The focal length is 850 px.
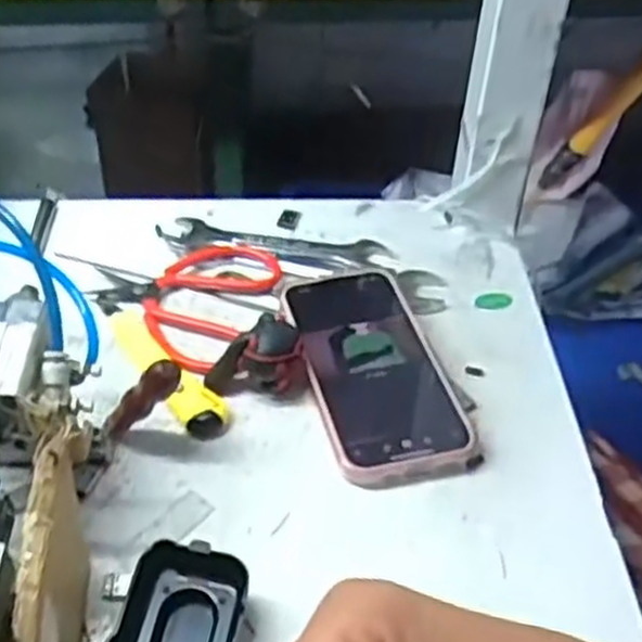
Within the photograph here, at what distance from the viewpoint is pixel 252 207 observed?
2.047 ft

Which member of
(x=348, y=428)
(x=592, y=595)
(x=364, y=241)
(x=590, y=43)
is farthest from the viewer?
(x=590, y=43)

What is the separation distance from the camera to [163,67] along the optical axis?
5.253 feet

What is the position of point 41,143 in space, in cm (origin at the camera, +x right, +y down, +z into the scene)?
(-64.6, -41.1, 189.0)

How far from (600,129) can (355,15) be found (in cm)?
31.8

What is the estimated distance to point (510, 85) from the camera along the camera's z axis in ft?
1.756

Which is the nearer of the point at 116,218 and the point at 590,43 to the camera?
the point at 116,218

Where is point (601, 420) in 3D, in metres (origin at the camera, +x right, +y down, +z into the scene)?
(0.340, 0.122, 1.098)

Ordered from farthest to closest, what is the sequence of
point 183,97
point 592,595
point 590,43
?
point 183,97, point 590,43, point 592,595

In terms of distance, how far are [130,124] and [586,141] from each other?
1053 mm

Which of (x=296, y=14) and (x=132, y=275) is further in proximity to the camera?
(x=296, y=14)

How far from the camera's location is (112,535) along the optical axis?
0.422 meters

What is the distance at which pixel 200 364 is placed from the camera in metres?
0.503

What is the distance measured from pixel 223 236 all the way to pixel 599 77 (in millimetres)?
431

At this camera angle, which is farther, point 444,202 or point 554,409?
point 444,202

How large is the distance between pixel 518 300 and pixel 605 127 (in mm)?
351

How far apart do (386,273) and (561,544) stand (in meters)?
0.205

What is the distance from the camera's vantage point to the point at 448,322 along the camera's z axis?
54.3cm

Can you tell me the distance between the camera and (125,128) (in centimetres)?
167.1

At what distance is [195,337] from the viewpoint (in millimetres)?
526

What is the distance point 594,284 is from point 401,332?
533 mm

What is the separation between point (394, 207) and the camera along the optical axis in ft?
2.092

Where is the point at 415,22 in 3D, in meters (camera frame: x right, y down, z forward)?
(0.069, -0.225, 0.649)
